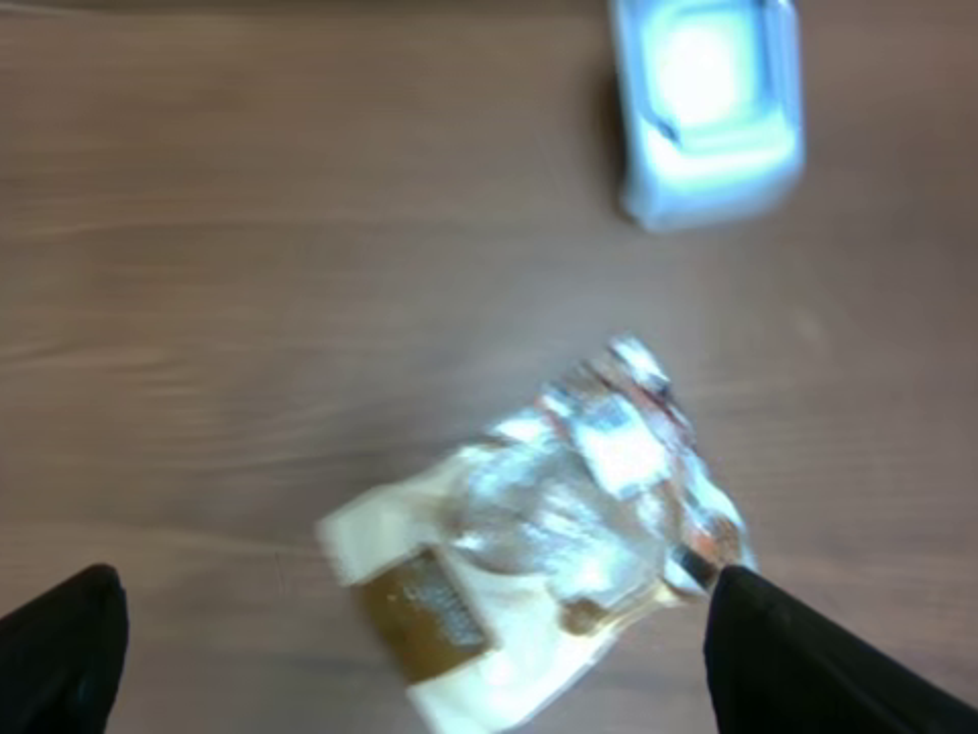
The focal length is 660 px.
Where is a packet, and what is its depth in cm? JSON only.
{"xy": [563, 531], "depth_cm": 38.8}
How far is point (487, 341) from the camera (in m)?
0.435
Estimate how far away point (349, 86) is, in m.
0.470
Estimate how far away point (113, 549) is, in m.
0.430
